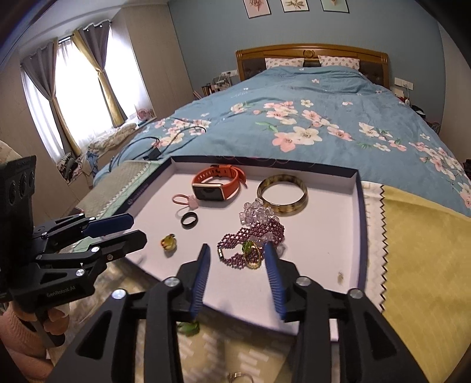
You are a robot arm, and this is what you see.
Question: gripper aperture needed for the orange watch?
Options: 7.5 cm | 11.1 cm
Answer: 7.5 cm

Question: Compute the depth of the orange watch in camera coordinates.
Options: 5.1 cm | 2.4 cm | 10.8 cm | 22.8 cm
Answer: 22.8 cm

